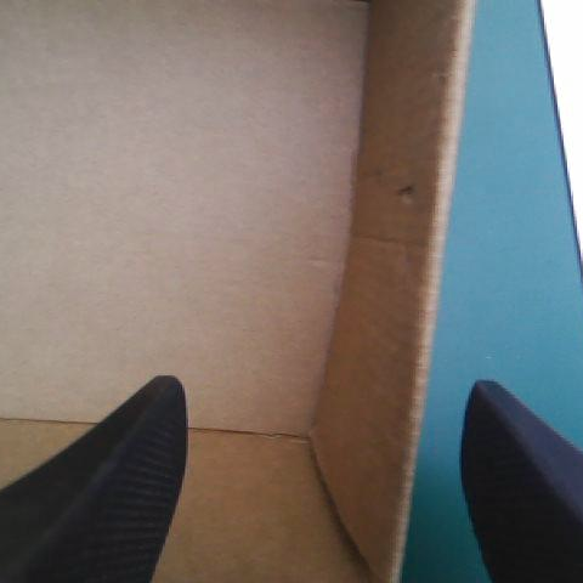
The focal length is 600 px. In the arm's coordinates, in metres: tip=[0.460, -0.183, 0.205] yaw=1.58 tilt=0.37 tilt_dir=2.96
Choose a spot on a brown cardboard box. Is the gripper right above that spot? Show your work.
Brown cardboard box: pixel (173, 194)
Where the gripper would land: (297, 338)
Offset right in the picture ≈ -0.052 m
Offset up in the picture ≈ 0.057 m
Picture right, in the arm's axes = (cos(yaw), sin(yaw)) = (cos(1.58), sin(1.58)) = (-0.009, 1.000)
Picture up, in the arm's axes = (-sin(yaw), cos(yaw)) = (-1.000, -0.009)
Move = offset right · picture right + offset up · picture up = -0.052 · (-0.009, 1.000) + 0.057 · (-1.000, -0.009) = (-0.057, -0.053) m
Goal = tip + move = (0.460, -0.183) + (-0.057, -0.053) = (0.403, -0.236) m
Length of the move = √((-0.057)² + (-0.053)²) = 0.078 m
Lined up (within 0.02 m)? 0.078 ≥ 0.02, so no
